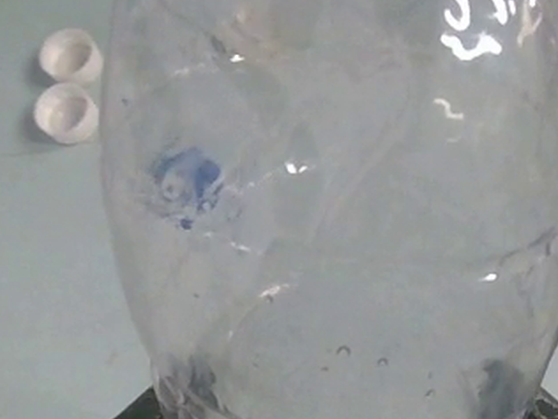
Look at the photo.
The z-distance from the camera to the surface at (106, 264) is 15.9 inches.
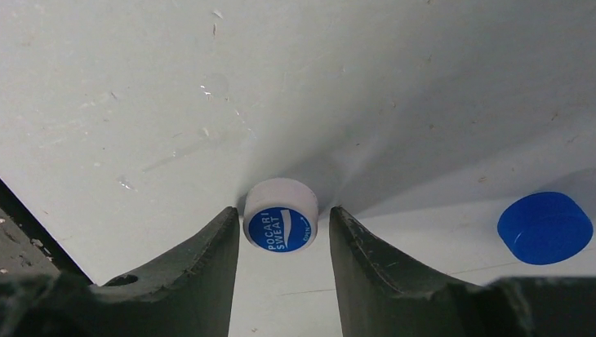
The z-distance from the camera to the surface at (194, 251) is 3.7 inches.
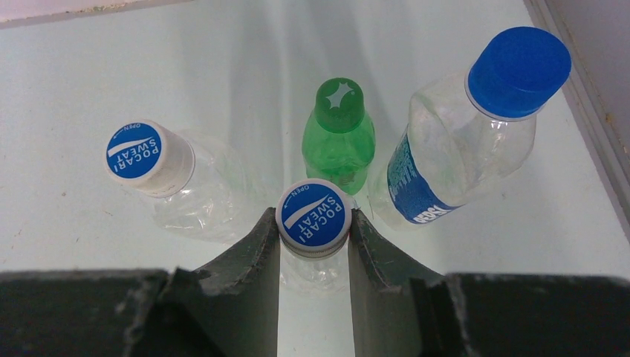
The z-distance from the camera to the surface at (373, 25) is 16.1 inches.
